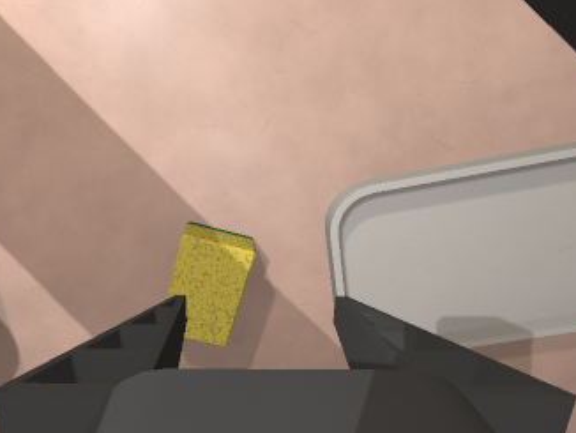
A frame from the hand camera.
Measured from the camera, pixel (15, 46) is 0.257 metres away.
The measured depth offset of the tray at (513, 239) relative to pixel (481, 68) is 0.049 metres.
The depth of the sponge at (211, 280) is 0.300 metres.
